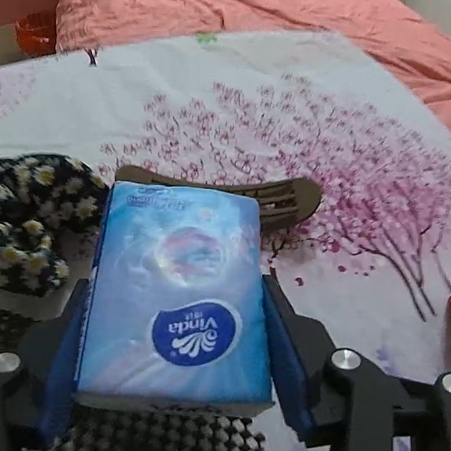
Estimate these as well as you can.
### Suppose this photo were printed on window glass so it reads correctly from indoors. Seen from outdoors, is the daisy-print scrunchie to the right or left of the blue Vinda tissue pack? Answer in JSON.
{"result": "right"}

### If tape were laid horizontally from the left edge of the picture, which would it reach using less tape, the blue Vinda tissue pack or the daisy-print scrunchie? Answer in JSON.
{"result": "the daisy-print scrunchie"}

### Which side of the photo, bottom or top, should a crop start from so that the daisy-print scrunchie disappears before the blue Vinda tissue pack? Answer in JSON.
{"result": "top"}

